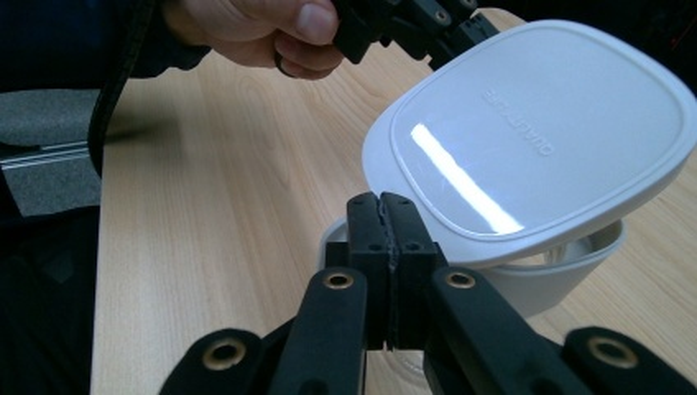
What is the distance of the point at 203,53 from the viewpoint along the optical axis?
240 millimetres

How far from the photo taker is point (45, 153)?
1.270m

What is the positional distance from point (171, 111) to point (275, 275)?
0.205 meters

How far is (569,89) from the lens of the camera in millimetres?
100

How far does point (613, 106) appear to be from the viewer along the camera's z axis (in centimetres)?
9.2

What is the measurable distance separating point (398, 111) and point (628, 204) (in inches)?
2.91

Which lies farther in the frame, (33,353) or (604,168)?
(33,353)

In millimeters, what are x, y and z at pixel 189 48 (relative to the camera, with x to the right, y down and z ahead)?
(-103, -97, 231)

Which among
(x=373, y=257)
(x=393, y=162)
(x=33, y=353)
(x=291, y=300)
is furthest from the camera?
(x=33, y=353)

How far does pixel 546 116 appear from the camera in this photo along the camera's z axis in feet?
0.327

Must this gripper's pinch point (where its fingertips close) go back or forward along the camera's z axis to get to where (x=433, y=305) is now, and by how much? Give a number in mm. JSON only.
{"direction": "back", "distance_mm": 44}

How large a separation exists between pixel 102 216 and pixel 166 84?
172 mm

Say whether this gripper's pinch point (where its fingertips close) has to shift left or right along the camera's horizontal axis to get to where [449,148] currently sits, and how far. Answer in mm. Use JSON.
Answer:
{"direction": "right", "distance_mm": 22}

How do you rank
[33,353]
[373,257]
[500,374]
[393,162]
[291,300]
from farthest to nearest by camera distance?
[33,353] → [291,300] → [393,162] → [373,257] → [500,374]

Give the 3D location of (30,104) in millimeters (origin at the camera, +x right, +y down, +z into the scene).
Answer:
(-1235, -360, 1380)

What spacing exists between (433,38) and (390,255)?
0.106 metres

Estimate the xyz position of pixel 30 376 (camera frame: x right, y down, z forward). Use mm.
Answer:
(-201, 113, 226)

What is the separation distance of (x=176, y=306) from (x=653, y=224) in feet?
1.147

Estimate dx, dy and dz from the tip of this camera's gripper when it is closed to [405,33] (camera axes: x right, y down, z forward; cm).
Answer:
(1.5, -7.5, 3.7)

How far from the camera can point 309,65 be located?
20.2 cm

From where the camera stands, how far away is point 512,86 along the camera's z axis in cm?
11.2

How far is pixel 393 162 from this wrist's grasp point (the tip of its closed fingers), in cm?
1.9

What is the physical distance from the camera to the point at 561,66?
10.5 centimetres

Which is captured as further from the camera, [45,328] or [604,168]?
[45,328]

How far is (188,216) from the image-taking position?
24.7 centimetres

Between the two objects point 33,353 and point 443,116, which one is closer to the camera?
point 443,116

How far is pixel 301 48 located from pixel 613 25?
180.7 centimetres
